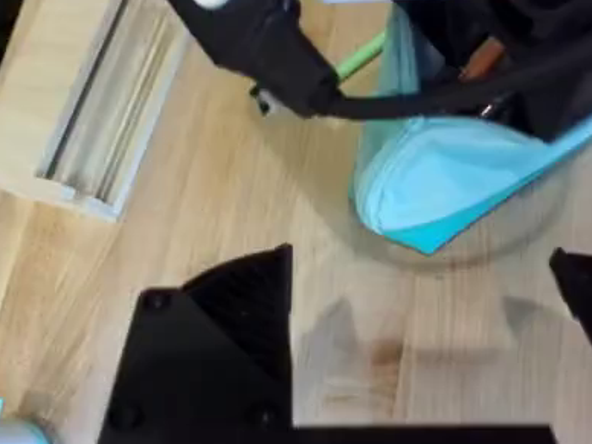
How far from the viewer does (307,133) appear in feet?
1.379

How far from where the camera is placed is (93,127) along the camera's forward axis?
16.86 inches

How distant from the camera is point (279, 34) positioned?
0.190 m

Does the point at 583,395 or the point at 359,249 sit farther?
the point at 359,249

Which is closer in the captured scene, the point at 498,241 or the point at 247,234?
the point at 498,241

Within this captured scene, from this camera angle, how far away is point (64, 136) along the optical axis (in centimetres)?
41.9

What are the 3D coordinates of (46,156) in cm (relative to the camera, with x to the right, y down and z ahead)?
(-18.2, -4.8, 40.7)

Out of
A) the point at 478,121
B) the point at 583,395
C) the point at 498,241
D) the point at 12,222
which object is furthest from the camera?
the point at 12,222

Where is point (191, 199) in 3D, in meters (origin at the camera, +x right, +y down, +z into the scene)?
(-0.081, -0.018, 0.431)

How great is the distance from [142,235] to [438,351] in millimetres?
237

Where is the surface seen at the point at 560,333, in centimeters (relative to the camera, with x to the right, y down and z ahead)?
(15.9, 6.7, 33.2)

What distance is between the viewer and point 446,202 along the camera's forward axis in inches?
13.17

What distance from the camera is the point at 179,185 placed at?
43.8 centimetres

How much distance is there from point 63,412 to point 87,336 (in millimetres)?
57

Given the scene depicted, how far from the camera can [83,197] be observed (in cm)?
41.0

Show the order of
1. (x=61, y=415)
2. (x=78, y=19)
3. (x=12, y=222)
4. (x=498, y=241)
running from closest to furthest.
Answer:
(x=498, y=241), (x=61, y=415), (x=78, y=19), (x=12, y=222)

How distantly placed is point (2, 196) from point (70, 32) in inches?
6.18

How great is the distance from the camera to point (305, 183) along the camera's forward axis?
40.8 cm

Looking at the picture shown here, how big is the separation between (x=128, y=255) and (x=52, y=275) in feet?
0.227

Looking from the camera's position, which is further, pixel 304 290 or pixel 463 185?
pixel 304 290

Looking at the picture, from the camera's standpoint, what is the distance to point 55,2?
0.455 metres

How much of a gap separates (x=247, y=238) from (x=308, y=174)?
6.5cm

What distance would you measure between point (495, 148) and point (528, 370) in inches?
5.26
